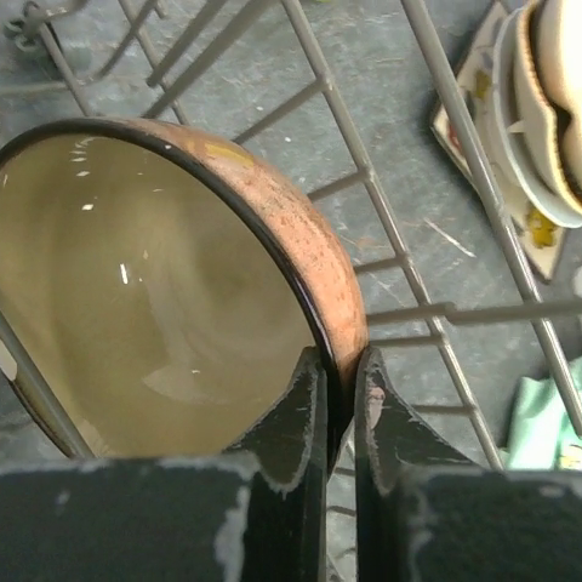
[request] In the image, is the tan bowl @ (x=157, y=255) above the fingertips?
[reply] yes
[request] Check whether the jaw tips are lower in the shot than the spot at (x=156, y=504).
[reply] no
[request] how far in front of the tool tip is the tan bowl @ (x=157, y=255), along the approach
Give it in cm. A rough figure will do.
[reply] 5 cm
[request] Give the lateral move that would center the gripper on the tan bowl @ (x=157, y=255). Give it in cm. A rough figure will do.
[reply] 7 cm left
